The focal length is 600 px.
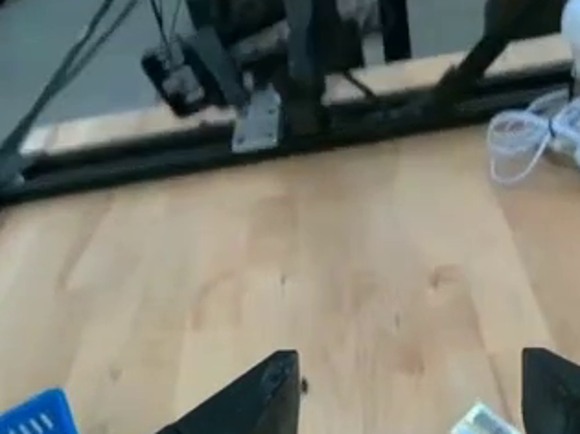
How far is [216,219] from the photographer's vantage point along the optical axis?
61.7 cm

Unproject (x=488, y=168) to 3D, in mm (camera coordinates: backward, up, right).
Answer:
(-583, 49, 198)

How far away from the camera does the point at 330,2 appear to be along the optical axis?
41.7cm

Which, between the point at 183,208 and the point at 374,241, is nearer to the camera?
the point at 374,241

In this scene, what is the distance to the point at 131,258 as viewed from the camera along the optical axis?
23.54 inches

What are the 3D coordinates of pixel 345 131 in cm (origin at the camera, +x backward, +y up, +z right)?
(-66.1, 9.3, 6.2)

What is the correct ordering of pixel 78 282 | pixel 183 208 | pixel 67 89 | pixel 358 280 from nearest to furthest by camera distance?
pixel 358 280 → pixel 78 282 → pixel 183 208 → pixel 67 89

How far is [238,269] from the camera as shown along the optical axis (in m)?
0.550

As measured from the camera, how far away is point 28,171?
29.49 inches

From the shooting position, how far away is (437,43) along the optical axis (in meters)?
2.641

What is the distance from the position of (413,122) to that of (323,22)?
0.860 feet

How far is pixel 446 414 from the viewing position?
386 mm

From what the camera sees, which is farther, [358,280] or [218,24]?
[358,280]

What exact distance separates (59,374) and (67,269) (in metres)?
0.138

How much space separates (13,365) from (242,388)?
1.631 ft

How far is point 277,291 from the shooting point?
51.5 centimetres

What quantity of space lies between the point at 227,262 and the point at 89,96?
2846mm

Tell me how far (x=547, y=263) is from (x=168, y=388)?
31.8 centimetres

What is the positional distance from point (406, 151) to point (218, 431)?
0.589 meters

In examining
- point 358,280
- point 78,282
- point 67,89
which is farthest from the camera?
point 67,89

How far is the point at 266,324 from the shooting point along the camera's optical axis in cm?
48.9

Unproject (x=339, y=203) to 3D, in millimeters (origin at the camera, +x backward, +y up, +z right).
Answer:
(-594, 13, 50)
